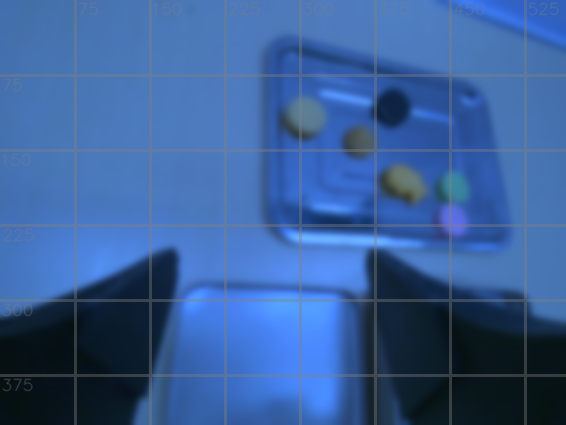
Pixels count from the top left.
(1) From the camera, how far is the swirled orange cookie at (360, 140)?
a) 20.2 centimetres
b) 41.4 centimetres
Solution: b
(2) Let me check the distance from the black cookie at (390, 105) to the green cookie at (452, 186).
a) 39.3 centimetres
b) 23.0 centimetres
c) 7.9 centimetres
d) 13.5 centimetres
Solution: d
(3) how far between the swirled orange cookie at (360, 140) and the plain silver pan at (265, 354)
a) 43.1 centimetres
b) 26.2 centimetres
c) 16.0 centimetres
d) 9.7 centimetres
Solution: b
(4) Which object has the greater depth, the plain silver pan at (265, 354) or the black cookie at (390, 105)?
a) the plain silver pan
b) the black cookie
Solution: b
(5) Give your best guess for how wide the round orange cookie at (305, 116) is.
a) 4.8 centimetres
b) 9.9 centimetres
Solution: a
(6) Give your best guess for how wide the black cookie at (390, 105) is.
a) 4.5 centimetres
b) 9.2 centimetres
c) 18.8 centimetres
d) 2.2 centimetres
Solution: a
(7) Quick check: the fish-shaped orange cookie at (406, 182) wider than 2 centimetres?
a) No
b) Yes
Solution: b
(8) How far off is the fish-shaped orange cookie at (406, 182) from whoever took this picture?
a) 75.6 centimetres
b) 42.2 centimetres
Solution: b
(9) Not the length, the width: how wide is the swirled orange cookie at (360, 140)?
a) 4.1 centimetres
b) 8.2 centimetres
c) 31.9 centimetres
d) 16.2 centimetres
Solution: a
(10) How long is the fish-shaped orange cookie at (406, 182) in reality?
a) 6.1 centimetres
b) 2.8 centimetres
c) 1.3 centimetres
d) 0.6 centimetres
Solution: a
